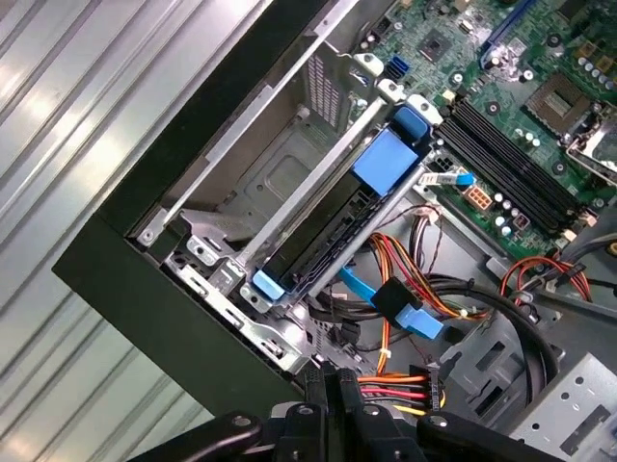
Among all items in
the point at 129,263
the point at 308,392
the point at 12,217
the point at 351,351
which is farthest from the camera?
the point at 12,217

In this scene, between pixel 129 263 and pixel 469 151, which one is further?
pixel 469 151

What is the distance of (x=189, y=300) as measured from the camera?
0.572 ft

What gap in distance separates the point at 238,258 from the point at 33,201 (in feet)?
0.921

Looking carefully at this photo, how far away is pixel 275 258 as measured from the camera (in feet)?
0.631

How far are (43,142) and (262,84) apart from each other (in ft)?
0.949

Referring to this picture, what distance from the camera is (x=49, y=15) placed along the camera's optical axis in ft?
1.136

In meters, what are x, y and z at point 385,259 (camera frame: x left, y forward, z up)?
(-0.058, 0.291, -0.018)

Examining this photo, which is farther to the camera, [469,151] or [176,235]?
[469,151]

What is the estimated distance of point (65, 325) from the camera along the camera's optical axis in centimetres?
35.9

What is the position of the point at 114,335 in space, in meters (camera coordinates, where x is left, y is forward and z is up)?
(0.184, 0.357, -0.094)

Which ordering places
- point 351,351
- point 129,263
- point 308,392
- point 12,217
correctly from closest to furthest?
point 308,392 → point 129,263 → point 351,351 → point 12,217

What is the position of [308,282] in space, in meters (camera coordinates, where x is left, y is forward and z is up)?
(0.000, 0.195, -0.024)

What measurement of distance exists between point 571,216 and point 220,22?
346 millimetres

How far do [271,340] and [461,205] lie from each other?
0.219 meters

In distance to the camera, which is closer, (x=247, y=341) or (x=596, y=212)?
(x=247, y=341)

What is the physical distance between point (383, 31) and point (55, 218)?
34.0 cm

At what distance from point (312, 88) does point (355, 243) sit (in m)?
0.131

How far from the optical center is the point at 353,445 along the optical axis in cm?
10.3

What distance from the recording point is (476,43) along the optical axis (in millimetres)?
317

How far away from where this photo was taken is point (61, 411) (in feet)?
1.184

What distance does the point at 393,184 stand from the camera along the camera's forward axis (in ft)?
0.614

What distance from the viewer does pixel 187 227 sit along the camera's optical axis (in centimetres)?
18.9
